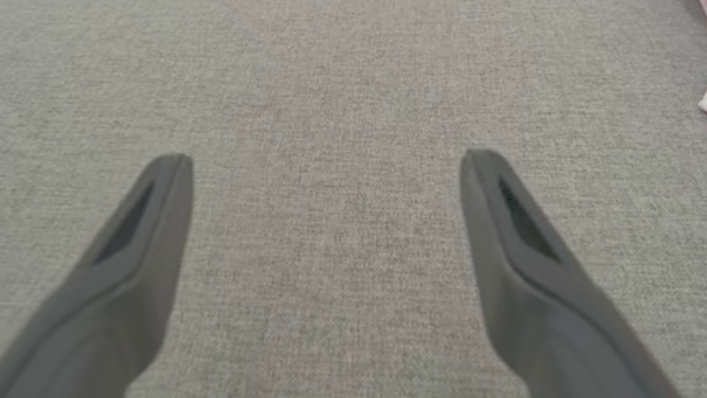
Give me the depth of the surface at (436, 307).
0.167 m
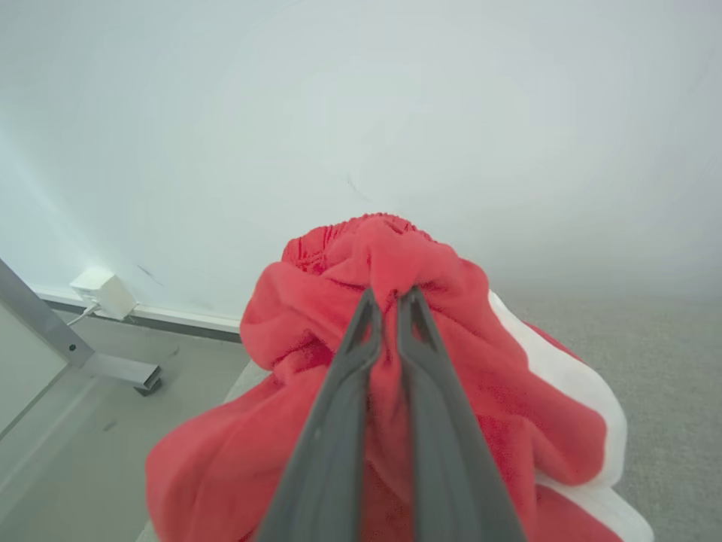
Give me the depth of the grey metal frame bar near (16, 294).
0.636 m
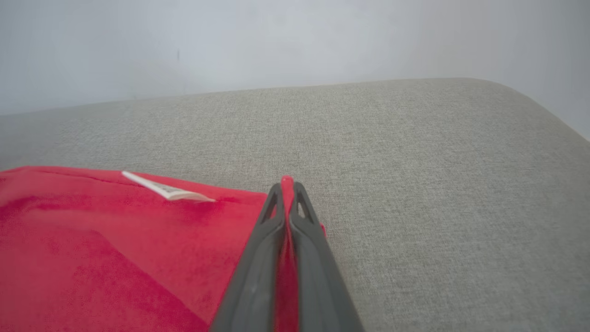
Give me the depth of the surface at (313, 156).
0.176 m
